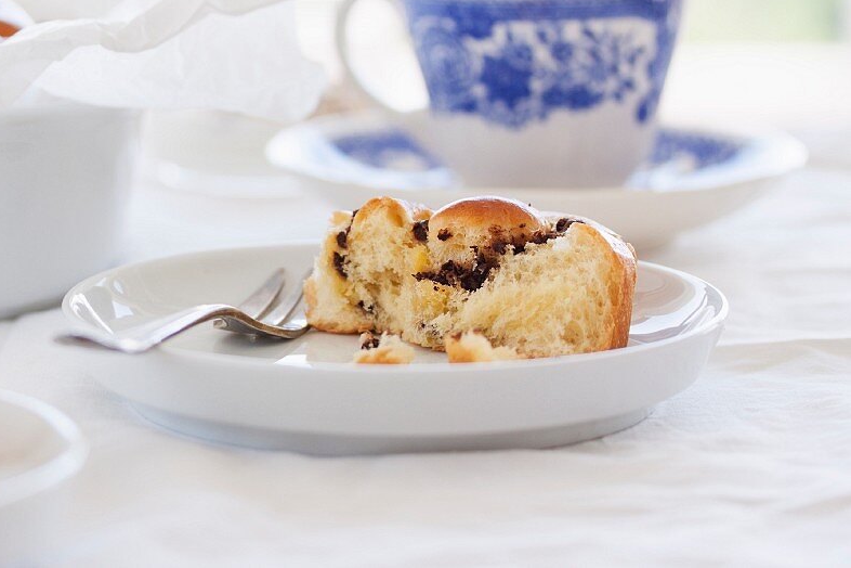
proximity winner the blue and white teacup at 537,65 vs the silver fork at 235,318: the silver fork
nearest to cam (the white plate at 378,397|the surface at 803,369): the white plate at 378,397
camera-nearest of the surface at 618,363 and the surface at 186,279: the surface at 618,363
